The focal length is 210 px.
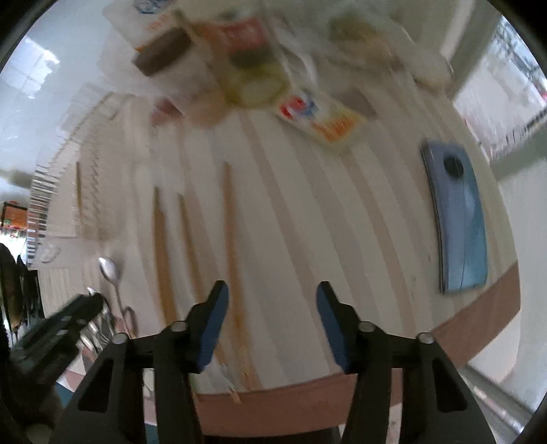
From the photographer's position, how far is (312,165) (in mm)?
187

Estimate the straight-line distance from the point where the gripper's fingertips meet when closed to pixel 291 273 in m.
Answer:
0.050

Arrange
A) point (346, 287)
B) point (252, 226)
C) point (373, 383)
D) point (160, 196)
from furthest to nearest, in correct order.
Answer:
point (160, 196), point (252, 226), point (346, 287), point (373, 383)

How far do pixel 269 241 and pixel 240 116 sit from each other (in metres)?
0.144

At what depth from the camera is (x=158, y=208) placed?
0.692ft

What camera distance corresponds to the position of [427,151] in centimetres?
15.8

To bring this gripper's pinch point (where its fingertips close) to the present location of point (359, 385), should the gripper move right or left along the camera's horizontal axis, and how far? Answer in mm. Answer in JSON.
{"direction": "right", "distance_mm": 25}

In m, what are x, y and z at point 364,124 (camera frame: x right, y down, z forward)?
(0.094, -0.110, 0.178)

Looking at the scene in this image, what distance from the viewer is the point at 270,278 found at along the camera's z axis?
0.180m

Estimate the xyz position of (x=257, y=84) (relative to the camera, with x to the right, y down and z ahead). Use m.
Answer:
(-0.017, -0.171, 0.200)

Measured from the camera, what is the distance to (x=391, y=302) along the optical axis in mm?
156

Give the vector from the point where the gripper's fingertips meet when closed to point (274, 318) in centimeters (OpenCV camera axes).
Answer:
(0.1, 3.9, 4.5)

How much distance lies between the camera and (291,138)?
0.638 feet

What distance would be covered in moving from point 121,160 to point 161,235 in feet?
0.495

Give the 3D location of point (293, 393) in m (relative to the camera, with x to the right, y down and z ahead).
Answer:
(0.021, 0.155, 0.159)

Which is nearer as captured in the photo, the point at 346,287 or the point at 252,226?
the point at 346,287

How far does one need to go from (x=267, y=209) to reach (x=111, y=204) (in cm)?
22.3

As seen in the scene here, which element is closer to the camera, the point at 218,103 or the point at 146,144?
the point at 218,103

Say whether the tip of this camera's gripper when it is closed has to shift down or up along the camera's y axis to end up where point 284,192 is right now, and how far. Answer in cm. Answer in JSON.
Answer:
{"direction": "up", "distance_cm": 7.2}

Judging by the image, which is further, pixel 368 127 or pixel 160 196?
pixel 160 196

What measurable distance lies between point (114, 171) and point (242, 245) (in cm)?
23.4

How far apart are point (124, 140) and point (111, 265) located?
7.39 inches

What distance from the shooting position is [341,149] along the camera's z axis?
0.183m

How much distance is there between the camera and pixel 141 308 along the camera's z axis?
0.658 ft

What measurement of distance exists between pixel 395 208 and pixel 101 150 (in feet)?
1.415

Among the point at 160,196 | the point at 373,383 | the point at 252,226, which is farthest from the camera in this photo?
the point at 160,196

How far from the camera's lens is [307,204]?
18.3 centimetres
